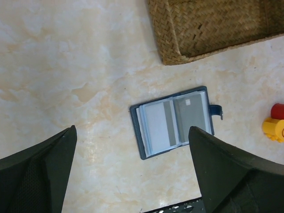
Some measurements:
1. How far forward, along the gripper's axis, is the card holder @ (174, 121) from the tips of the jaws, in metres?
0.126 m
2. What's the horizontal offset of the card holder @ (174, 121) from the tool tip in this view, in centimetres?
Right by 7.7 cm
